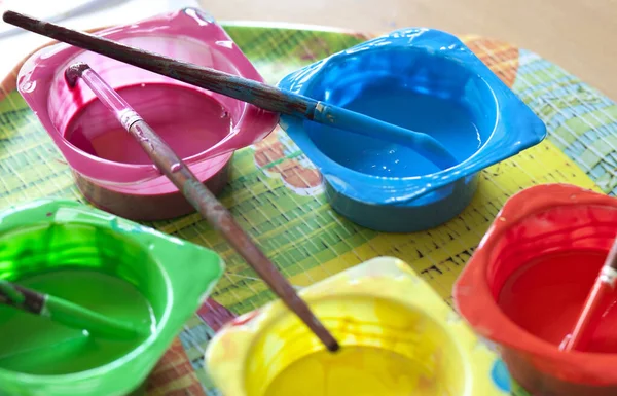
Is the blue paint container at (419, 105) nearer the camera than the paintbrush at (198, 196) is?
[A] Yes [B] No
[B] No
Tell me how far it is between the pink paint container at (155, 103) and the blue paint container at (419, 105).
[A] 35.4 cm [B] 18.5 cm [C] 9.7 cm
[C] 9.7 cm
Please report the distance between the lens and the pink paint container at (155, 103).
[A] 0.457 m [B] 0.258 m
[A] 0.457 m
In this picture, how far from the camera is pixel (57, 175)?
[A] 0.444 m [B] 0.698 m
[A] 0.444 m
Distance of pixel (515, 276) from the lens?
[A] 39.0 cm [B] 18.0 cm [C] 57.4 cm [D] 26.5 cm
[A] 39.0 cm
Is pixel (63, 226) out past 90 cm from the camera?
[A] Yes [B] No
[B] No
